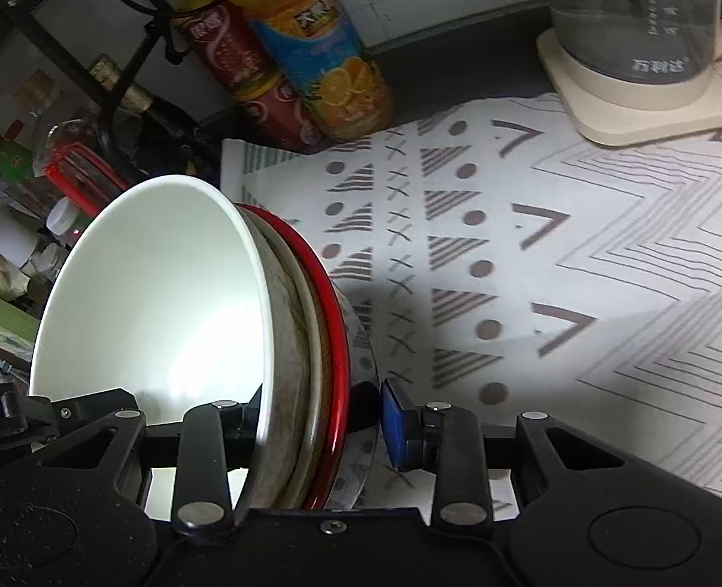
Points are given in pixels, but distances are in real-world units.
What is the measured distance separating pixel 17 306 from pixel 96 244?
19.70 inches

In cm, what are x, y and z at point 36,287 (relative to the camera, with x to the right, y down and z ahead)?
(-45.6, -0.4, 50.6)

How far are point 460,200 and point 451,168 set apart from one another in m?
0.03

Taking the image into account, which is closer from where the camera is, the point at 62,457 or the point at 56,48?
the point at 62,457

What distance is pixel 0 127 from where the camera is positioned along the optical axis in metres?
0.40

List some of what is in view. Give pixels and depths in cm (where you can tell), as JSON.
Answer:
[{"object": "orange juice bottle", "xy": [297, 21], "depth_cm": 29.4}, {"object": "patterned mat", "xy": [591, 272], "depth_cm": 26.2}, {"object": "red-rimmed bowl", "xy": [336, 326]}, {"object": "red bottle", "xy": [249, 69], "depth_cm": 36.2}, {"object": "white bowl", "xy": [160, 302], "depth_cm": 18.1}]

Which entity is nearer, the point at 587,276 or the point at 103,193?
the point at 587,276

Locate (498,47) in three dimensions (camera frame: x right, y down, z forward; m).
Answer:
(0.139, -0.238, 0.374)

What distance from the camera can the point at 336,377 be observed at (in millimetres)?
113

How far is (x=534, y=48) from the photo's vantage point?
0.36 metres

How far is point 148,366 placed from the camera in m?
0.18

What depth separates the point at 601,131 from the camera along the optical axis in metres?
0.28

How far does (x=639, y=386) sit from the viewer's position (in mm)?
220

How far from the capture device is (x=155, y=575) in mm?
42

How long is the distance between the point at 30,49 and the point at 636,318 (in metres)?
0.63

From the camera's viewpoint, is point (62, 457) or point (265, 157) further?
point (265, 157)

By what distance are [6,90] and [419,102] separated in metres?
0.50

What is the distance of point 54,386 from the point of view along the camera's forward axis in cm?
15.5
